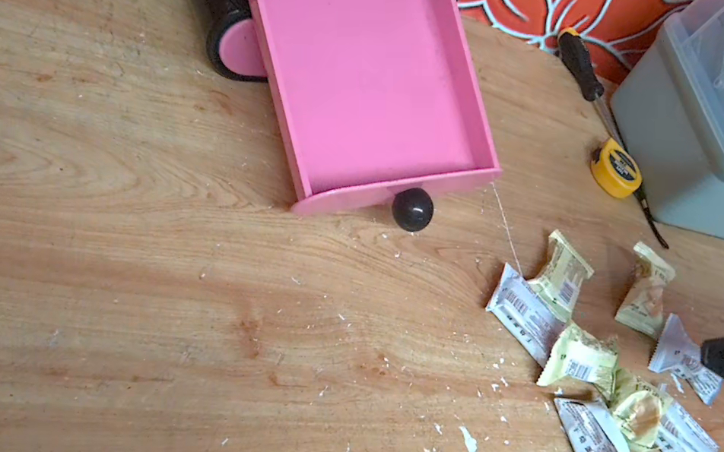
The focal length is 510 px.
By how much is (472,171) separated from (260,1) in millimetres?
182

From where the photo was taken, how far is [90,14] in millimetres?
402

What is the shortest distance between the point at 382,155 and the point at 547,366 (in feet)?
0.64

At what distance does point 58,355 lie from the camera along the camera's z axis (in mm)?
271

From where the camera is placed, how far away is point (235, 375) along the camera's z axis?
298mm

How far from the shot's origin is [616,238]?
0.51m

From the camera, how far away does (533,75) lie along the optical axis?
1.989 feet

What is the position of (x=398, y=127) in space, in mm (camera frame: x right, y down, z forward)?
(29, -66, 387)

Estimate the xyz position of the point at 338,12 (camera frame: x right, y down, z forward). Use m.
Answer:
(-0.014, -0.140, 0.388)

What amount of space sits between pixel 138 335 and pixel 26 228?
0.08 m

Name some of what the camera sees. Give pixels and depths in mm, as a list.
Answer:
- cookies (597, 365): 384 mm

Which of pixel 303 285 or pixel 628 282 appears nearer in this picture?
pixel 303 285

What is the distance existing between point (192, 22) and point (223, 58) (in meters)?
0.06

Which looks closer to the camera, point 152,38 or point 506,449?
point 506,449

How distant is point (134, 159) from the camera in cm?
35.2

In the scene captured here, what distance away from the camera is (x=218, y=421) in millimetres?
281

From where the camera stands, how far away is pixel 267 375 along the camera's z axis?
305 millimetres
